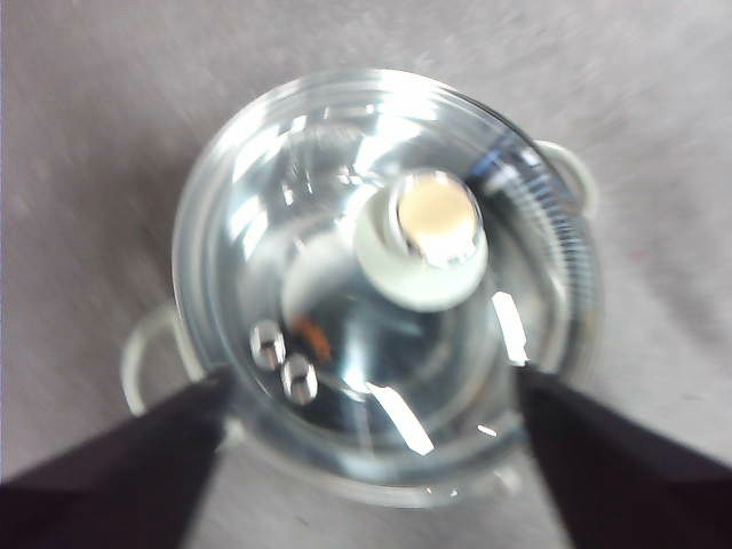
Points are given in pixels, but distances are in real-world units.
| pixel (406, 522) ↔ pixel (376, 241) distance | 236 millimeters. |
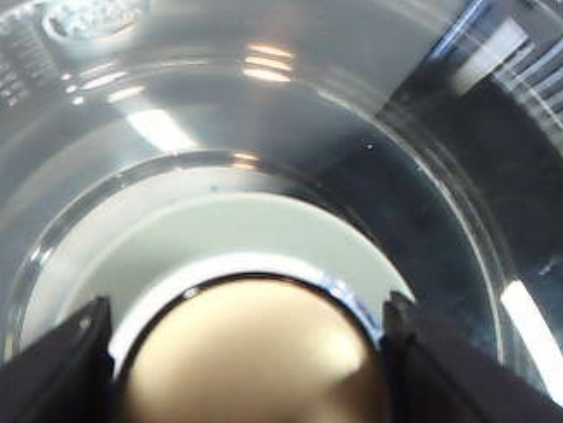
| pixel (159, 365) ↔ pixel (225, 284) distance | 14 millimeters. |
